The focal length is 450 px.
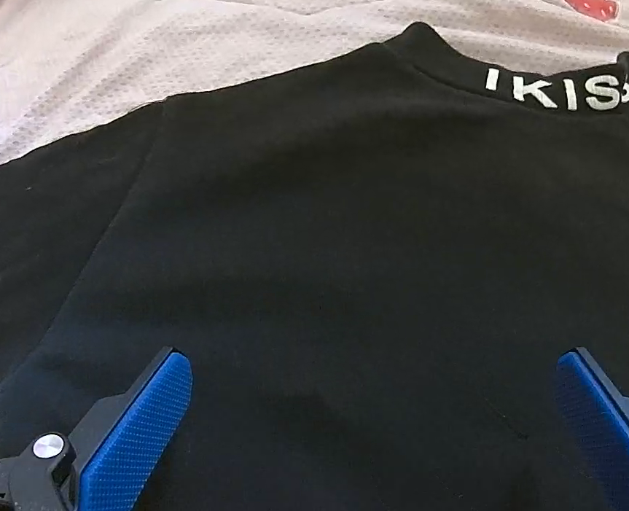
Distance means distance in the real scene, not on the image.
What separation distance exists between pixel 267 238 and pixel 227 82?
11.1cm

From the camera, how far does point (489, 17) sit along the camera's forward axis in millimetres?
230

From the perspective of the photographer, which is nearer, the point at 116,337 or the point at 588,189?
the point at 116,337

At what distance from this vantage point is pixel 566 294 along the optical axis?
131 mm

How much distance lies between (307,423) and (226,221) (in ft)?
0.248

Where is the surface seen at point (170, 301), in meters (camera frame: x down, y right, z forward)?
(0.015, -0.047, 0.141)

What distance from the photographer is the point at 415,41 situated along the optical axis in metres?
0.199

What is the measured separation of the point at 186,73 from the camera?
0.225 m

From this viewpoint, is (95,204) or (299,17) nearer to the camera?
(95,204)

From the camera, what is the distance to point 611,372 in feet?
0.376

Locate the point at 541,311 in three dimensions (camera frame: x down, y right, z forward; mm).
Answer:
(19, 72, 129)

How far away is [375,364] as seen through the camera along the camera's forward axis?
0.413 feet

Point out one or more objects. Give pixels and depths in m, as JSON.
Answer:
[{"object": "beige blanket", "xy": [262, 7], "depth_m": 0.250}, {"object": "black shirt", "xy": [371, 240], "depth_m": 0.149}]

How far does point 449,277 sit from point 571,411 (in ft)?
0.197

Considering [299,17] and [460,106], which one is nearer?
[460,106]

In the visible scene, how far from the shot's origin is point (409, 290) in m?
0.138

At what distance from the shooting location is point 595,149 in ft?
0.549

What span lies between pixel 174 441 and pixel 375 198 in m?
0.106
